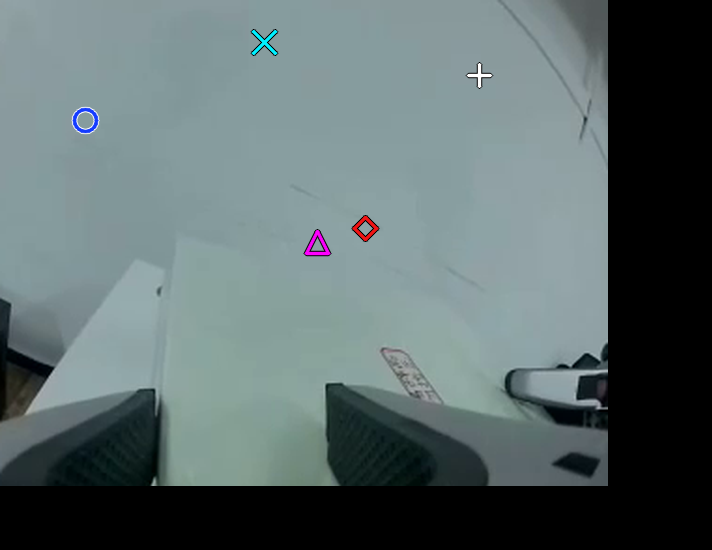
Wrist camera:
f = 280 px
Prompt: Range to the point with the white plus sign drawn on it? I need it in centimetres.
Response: 94 cm

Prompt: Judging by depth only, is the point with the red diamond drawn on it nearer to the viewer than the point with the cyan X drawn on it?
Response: nope

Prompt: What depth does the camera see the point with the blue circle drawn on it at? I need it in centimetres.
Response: 61 cm

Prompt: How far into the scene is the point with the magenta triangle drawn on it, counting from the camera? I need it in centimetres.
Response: 93 cm

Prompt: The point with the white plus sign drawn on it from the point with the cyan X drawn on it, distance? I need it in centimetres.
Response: 81 cm

